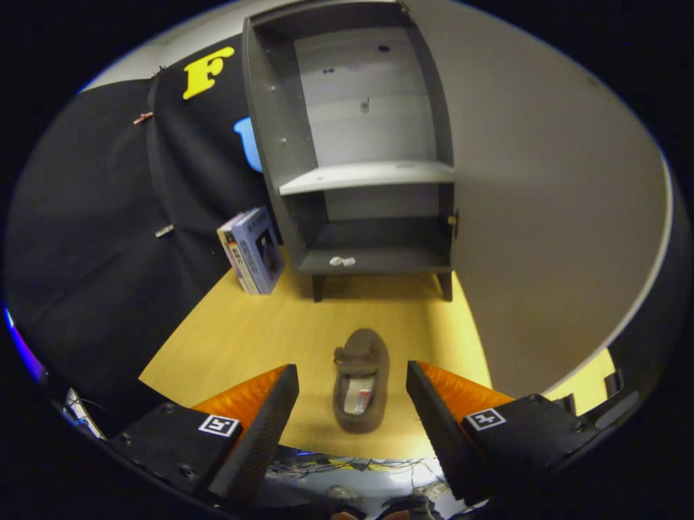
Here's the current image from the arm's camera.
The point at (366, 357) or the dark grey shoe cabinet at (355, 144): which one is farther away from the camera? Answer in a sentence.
The dark grey shoe cabinet at (355, 144) is more distant.
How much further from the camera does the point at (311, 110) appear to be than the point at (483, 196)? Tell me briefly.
291 mm farther.
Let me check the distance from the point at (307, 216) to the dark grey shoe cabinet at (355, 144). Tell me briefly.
Straight line: 279 mm.
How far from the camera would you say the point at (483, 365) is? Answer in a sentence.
I'd say 320 mm.
